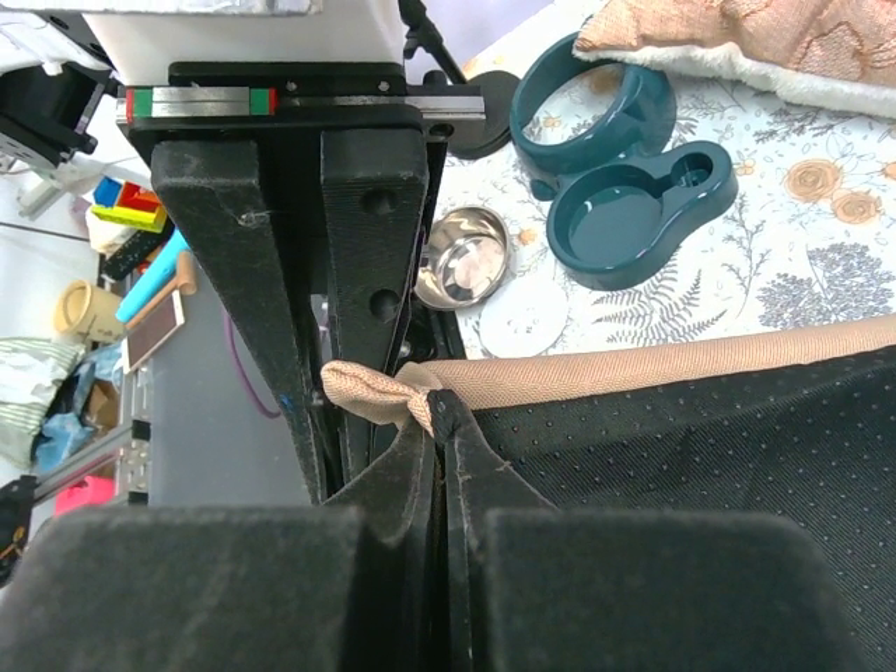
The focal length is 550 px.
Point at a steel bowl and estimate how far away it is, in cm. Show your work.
Position in the image: (465, 259)
Edge pixels: (453, 309), (478, 207)
Size in pixels = sqrt((478 - 453)**2 + (309 - 207)**2) = 105 px
Real size ~ 11.0 cm
Distance = focal length * real size / size in pixels = 550 * 11.0 / 105 = 57.6 cm
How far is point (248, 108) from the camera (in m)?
0.111
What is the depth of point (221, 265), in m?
0.126
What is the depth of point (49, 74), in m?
0.364
